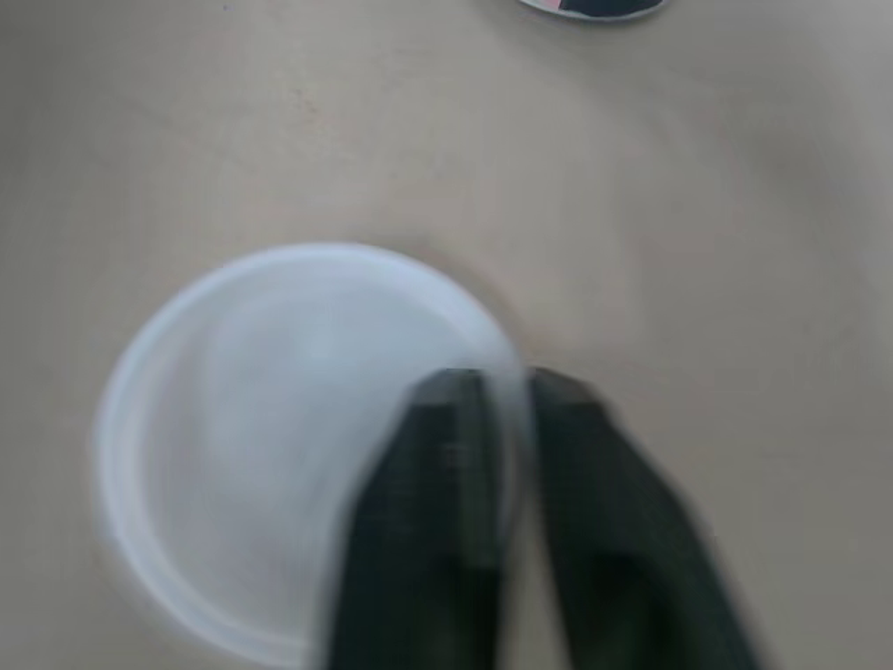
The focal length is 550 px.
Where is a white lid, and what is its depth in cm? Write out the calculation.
Pixel: (253, 404)
Endpoints: (144, 586), (433, 270)
Apparent span = √((433 − 144)² + (586 − 270)²) = 428 px
Real span ≈ 7.0 cm
Distance from the camera = focal length × real span / apparent span = 550 × 7.0 / 428 = 9.0 cm
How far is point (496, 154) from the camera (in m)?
0.128
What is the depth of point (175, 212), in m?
0.116
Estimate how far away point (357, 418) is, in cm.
9.7
